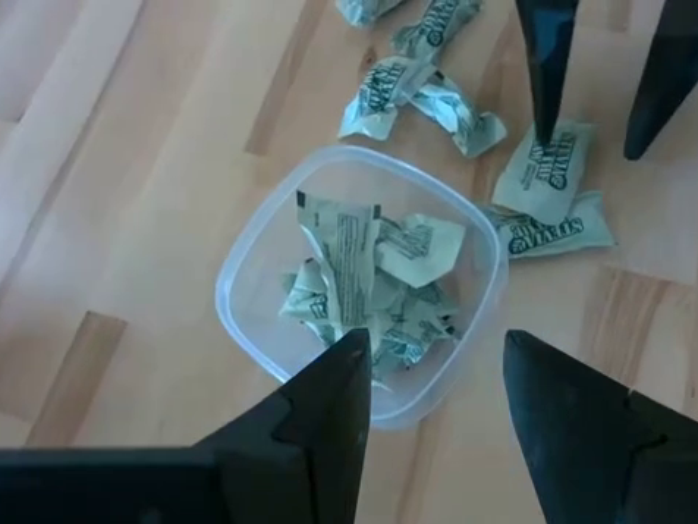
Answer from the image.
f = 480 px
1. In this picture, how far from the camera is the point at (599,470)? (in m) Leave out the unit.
0.062
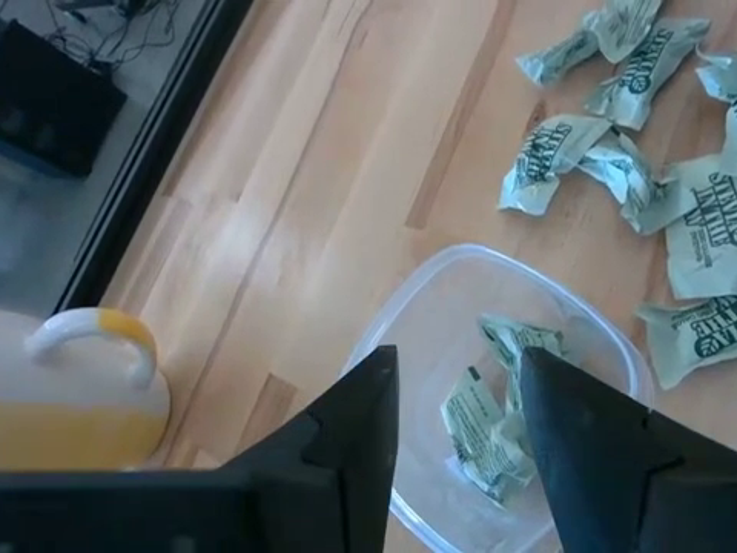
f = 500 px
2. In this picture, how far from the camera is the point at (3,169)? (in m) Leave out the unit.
2.879
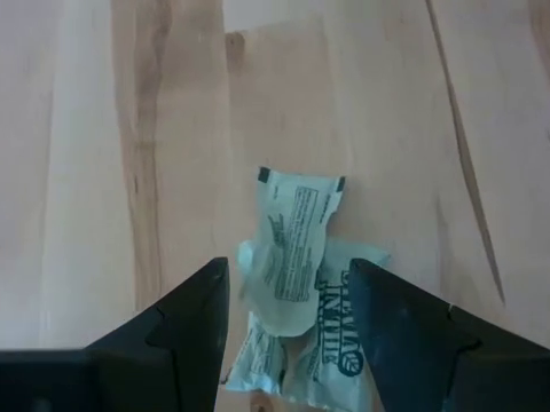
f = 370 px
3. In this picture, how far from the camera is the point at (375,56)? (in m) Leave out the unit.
0.153
